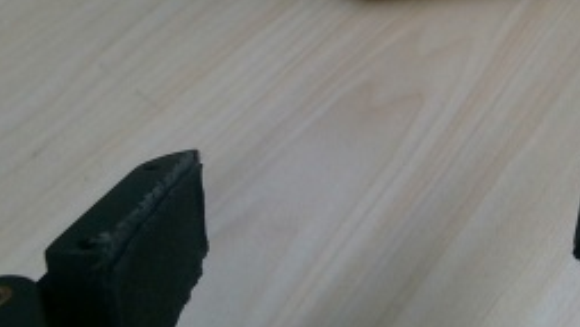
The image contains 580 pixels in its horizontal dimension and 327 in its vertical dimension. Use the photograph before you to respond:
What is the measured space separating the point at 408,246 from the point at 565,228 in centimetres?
6.2

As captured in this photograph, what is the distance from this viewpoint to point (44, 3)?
0.264m

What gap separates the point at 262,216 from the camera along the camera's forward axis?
0.654 ft

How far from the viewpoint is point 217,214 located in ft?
0.662

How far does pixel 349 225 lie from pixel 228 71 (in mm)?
93

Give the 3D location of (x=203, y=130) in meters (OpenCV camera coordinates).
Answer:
(-0.037, -0.014, 0.220)

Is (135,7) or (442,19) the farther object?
(135,7)

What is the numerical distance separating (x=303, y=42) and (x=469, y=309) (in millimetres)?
140

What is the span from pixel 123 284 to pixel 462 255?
5.64 inches

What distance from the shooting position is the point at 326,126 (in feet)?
0.702

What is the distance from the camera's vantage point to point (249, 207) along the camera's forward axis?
202 millimetres

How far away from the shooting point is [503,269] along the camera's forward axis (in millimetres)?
178

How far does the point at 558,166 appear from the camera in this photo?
7.61 inches

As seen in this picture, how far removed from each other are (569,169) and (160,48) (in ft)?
0.632

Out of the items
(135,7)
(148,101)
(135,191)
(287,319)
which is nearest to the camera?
(135,191)

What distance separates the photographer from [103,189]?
21.2 centimetres

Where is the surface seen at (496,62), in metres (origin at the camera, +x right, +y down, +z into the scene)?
(0.096, -0.047, 0.219)

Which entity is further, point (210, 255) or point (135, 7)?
point (135, 7)

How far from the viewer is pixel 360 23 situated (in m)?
0.237

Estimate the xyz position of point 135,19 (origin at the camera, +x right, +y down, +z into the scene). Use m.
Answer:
(-0.076, -0.072, 0.253)

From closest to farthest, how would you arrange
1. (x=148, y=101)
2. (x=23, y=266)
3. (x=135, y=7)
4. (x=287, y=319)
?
(x=287, y=319) → (x=23, y=266) → (x=148, y=101) → (x=135, y=7)

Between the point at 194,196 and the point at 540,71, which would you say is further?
the point at 540,71
